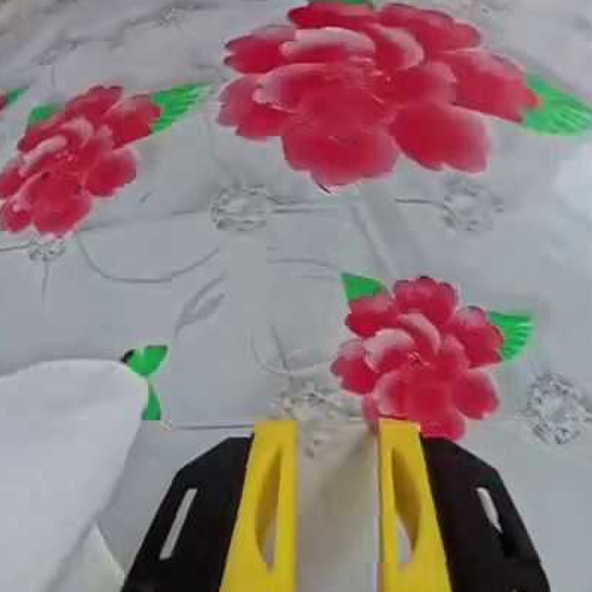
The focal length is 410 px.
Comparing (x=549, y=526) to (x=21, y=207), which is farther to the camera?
(x=21, y=207)

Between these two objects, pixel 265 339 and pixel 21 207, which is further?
pixel 21 207

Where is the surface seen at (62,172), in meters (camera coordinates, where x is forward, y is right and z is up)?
(0.288, -0.169, 0.101)

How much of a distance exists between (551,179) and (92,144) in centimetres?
31.4

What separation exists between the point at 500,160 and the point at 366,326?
0.480 feet

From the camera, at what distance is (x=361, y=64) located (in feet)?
0.967

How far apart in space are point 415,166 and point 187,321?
0.534 ft

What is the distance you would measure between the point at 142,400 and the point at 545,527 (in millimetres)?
223

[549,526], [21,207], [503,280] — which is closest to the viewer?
[549,526]

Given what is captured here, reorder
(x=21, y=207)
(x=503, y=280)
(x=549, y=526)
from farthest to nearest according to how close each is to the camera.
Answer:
(x=21, y=207), (x=503, y=280), (x=549, y=526)

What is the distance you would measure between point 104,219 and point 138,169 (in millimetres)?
41

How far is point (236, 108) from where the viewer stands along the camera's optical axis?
0.939ft

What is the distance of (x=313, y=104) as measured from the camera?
281 mm

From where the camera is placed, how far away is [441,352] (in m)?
0.206

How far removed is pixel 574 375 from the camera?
195 millimetres

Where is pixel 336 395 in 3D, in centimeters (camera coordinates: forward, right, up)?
(20.2, 2.0, -4.9)

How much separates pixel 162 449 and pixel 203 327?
68 mm

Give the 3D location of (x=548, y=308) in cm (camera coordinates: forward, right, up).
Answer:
(21.1, 14.0, 0.1)

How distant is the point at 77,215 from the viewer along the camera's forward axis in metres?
0.268

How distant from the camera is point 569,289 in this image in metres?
0.215

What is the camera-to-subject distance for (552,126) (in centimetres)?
26.2

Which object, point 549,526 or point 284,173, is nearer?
point 549,526

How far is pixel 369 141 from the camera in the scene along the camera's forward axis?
0.264m
